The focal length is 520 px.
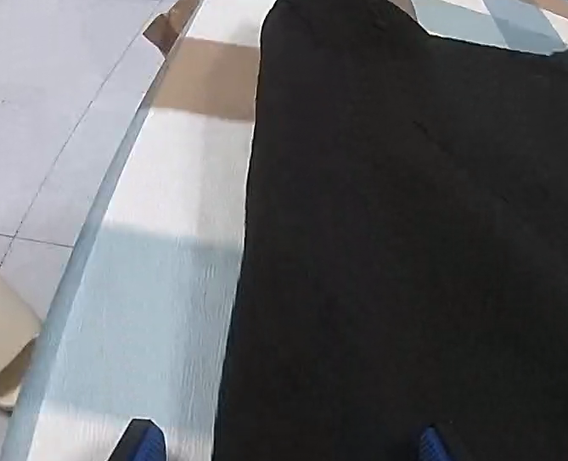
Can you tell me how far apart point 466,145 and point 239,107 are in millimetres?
115

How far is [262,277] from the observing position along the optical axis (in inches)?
6.53

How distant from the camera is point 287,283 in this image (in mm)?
166

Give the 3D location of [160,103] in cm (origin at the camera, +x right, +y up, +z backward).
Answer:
(-6.3, 6.7, -26.0)

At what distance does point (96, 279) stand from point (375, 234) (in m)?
0.105

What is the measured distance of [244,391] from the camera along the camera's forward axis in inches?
5.53

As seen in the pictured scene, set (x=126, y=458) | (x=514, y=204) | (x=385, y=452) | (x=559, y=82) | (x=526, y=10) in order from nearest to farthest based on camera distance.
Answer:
(x=126, y=458), (x=385, y=452), (x=514, y=204), (x=559, y=82), (x=526, y=10)

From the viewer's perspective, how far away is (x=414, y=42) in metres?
0.301

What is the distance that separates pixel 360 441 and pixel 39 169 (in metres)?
1.031

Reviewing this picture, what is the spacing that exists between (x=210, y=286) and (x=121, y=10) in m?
1.557

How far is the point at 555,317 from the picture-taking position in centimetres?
17.7

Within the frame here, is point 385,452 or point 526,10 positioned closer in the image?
point 385,452

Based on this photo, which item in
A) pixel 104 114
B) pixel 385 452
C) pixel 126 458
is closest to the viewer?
pixel 126 458

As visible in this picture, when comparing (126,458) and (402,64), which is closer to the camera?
(126,458)

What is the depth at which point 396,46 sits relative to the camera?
0.958ft

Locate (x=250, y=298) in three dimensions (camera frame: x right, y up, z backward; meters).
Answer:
(-0.010, -0.021, -0.161)

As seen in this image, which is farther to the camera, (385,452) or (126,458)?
(385,452)

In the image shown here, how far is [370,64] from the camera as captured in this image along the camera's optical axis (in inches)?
10.73

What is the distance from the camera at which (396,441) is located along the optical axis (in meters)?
0.139

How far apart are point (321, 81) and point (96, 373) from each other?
0.550 feet

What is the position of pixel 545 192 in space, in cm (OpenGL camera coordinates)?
(12.6, 2.1, -23.1)

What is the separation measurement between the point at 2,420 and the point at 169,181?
634 millimetres

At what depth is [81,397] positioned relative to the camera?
156mm
